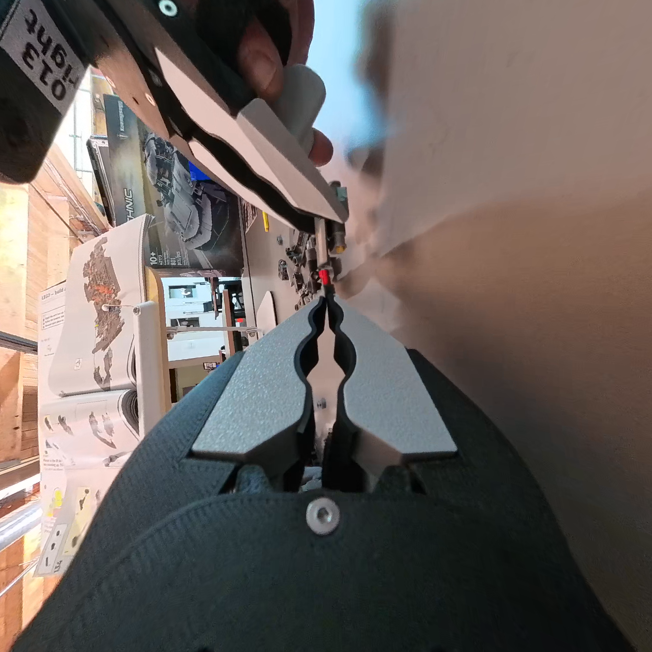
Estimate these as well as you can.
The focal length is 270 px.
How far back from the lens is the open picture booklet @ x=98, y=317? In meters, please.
about 0.410 m

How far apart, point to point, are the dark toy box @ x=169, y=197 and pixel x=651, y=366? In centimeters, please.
about 78.1 cm

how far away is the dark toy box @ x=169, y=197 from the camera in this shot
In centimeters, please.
about 63.3 cm

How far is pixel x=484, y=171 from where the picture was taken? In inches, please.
about 3.6 in

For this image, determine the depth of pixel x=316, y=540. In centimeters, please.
about 4.6 cm

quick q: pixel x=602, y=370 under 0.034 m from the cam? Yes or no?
no

